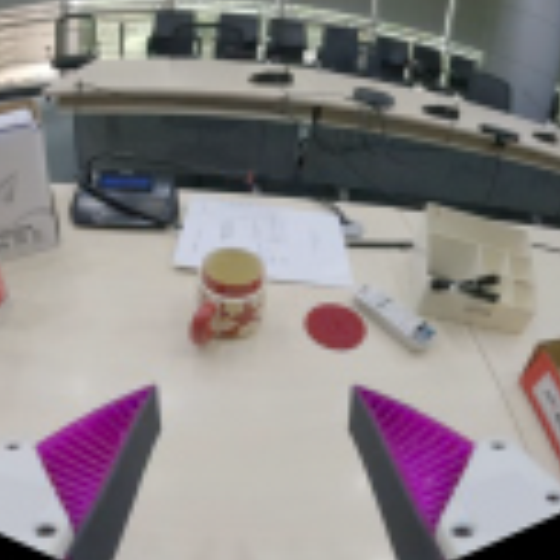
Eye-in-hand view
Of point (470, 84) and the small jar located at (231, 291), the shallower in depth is the small jar located at (231, 291).
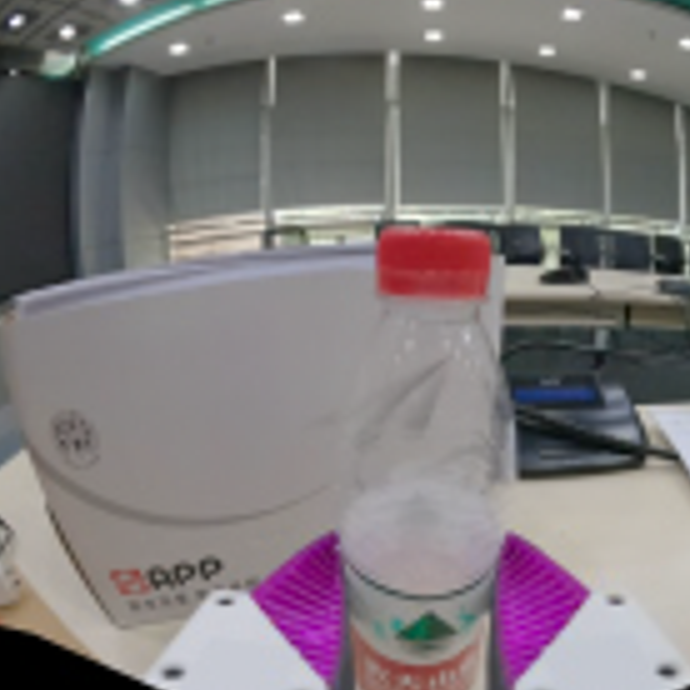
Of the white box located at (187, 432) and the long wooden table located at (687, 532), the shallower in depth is the white box.
